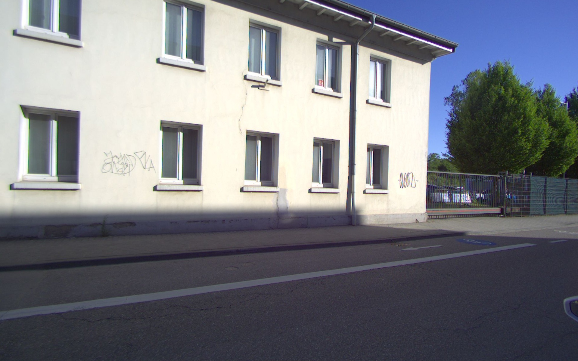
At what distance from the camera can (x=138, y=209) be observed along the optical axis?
23.4 ft

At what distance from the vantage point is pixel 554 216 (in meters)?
15.2

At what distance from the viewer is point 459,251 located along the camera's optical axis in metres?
7.06

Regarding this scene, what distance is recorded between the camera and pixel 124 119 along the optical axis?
6.93m

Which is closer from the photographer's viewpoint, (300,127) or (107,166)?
(107,166)

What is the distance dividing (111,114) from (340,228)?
6.90 meters

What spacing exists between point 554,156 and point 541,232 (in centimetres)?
1034

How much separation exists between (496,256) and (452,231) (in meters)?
3.14

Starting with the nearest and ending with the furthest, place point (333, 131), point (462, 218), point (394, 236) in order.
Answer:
1. point (394, 236)
2. point (333, 131)
3. point (462, 218)

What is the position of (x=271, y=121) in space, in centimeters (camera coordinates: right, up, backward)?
(-59, 172, -865)

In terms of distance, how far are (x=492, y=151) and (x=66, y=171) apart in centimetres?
1757

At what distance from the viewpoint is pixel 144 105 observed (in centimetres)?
712

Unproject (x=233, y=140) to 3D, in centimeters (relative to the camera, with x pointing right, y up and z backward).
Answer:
(-160, 110, -814)

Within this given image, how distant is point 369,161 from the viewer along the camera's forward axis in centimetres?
1087

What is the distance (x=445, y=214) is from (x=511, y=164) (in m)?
6.19

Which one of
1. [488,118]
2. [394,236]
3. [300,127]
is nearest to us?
[394,236]

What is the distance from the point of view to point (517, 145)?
14790 millimetres

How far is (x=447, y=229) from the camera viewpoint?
9.96m

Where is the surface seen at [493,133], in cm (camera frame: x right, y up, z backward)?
(997, 233, -1459)

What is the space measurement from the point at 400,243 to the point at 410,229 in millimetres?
1989

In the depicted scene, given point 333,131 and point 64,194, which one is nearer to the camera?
point 64,194

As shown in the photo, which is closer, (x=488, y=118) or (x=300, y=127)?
(x=300, y=127)

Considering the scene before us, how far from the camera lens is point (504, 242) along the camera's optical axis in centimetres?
843
